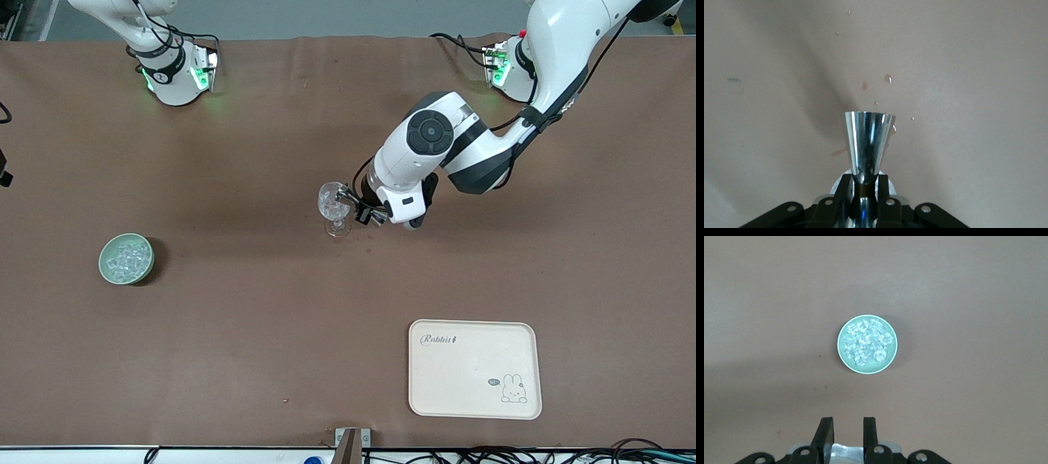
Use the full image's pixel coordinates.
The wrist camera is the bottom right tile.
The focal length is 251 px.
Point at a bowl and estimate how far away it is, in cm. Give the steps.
Location: (840, 346)
Edge pixels: (840, 358), (894, 330)
Apparent size = √((894 - 840)² + (358 - 330)²) = 61 px
Physical size ≈ 13.7 cm
Depth = focal length × physical size / apparent size = 251 × 13.7 / 61 = 56.4 cm
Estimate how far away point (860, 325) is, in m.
0.57
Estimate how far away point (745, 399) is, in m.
0.62
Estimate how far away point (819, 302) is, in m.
0.60
